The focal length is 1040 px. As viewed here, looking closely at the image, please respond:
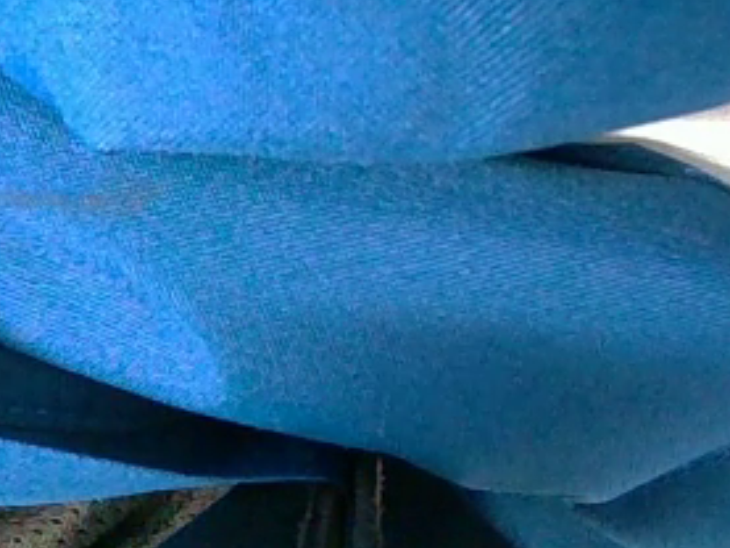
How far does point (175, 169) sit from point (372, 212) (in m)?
0.02

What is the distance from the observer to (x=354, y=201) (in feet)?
0.30

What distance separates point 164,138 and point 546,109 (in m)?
0.03

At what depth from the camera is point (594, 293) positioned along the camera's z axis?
9.7 centimetres

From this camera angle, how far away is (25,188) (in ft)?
0.30

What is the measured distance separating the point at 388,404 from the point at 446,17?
0.04 m

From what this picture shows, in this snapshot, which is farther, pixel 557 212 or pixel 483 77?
pixel 557 212

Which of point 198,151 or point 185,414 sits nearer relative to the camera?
point 198,151

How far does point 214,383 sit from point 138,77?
3.2 cm

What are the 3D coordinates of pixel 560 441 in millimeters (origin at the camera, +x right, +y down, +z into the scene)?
(21, 18, 108)

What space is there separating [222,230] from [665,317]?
1.70 inches

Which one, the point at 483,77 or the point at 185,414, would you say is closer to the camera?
the point at 483,77

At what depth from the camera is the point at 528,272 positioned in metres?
0.10

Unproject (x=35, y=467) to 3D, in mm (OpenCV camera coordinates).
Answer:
(-32, 19, 101)

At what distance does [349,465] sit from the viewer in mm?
109

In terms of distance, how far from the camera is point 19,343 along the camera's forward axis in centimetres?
10.8

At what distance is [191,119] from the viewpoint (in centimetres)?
7.9

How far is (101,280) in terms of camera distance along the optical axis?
9.8 cm

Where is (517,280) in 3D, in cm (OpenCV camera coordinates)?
(1.4, 0.1, 9.6)

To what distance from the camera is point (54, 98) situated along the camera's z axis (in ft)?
0.28
